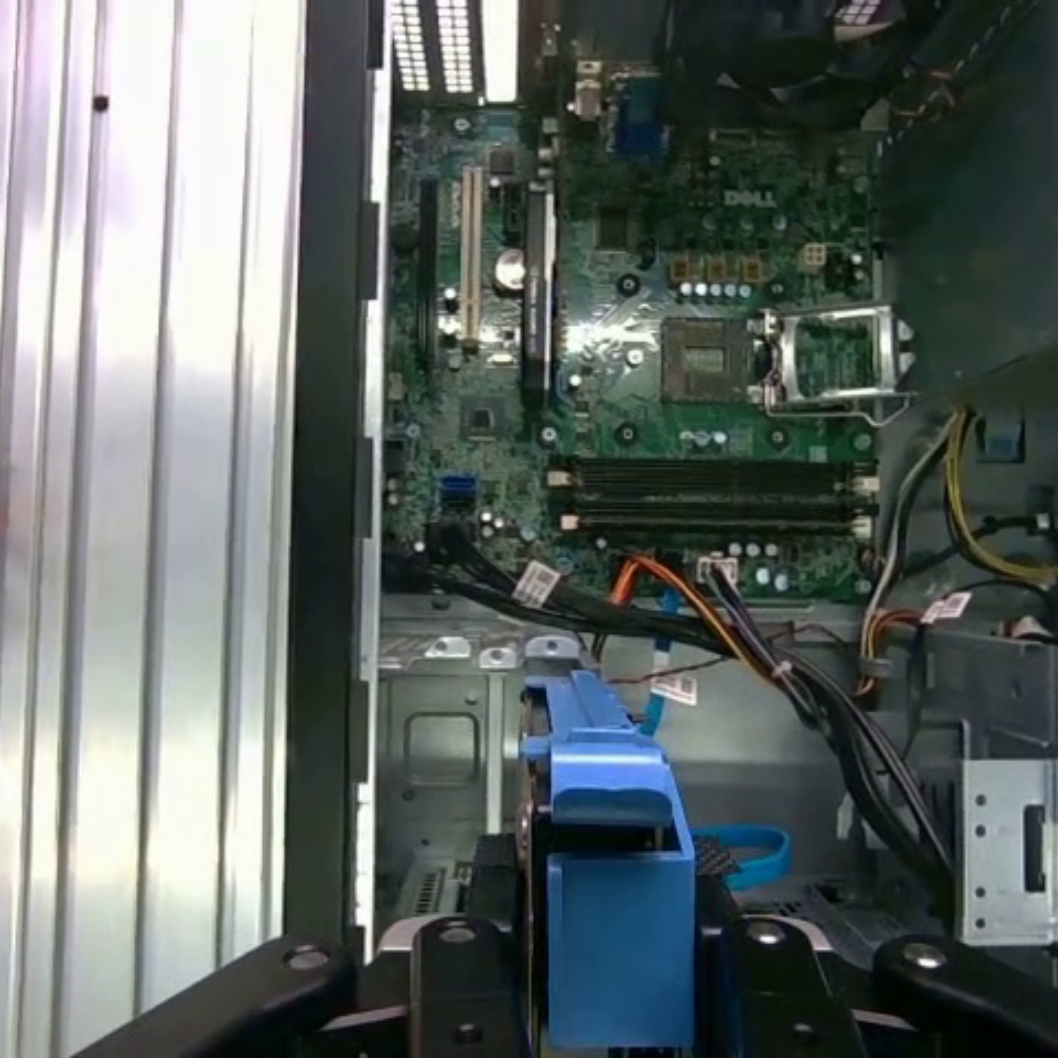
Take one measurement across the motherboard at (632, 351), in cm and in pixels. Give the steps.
Real size ≈ 22.6 cm
Opposite edges: (624, 553), (644, 72)
Size in the image = √((644 − 624)² + (553 − 72)²) = 481 px
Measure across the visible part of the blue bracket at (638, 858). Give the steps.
Real size ≈ 2.0 cm
Opposite edges: (547, 867), (694, 853)
Size in the image = √((694 − 547)² + (867 − 853)²) = 148 px
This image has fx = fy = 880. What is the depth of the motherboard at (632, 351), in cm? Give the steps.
Distance from the camera = focal length × real size ÷ size in the image = 880 × 22.6 ÷ 481 = 41.3 cm
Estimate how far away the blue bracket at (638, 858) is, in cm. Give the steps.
Distance from the camera = focal length × real size ÷ size in the image = 880 × 2.0 ÷ 148 = 11.9 cm
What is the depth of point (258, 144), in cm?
45.6
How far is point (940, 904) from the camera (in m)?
0.311
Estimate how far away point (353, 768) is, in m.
0.273
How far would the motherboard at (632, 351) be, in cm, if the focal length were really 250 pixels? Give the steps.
Distance from the camera = focal length × real size ÷ size in the image = 250 × 22.6 ÷ 481 = 11.7 cm
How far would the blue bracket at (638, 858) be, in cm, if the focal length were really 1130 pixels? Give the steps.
Distance from the camera = focal length × real size ÷ size in the image = 1130 × 2.0 ÷ 148 = 15.3 cm
